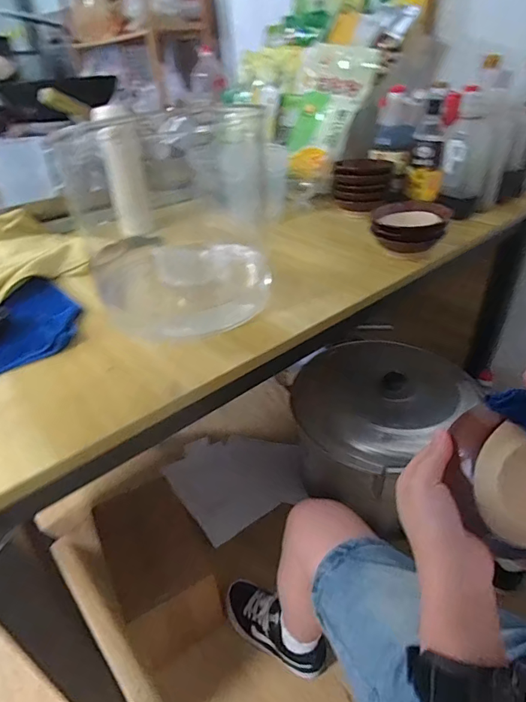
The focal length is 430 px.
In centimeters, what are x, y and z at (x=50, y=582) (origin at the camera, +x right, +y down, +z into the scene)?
(-42.3, 45.9, 86.4)

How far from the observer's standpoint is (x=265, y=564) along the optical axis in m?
1.043

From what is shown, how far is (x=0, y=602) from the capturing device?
30.64 inches

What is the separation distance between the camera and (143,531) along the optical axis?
3.244ft

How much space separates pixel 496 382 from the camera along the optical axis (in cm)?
110.2

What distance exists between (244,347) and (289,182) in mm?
516

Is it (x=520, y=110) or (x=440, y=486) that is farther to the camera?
(x=520, y=110)

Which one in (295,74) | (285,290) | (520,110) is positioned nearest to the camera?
(285,290)

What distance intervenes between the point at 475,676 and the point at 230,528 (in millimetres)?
884

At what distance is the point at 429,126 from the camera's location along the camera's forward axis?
2.550 feet

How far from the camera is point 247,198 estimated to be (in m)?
0.831

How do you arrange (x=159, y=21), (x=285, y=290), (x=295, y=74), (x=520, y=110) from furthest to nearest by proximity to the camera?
(x=159, y=21) > (x=295, y=74) > (x=520, y=110) > (x=285, y=290)

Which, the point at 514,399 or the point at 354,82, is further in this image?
the point at 354,82

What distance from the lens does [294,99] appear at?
0.963 metres

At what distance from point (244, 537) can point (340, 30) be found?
48.74 inches

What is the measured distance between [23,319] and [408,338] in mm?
958

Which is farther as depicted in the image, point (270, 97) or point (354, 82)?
point (270, 97)

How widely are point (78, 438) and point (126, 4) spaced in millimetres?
1571

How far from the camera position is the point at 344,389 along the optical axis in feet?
3.366

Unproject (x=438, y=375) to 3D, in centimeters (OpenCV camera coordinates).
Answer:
(43.6, 6.1, 106.8)

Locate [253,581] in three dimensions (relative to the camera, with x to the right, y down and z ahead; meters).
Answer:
(-0.021, 0.536, 1.014)

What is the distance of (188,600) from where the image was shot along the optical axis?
0.803m

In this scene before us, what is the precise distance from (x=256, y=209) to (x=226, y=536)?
77.2 centimetres
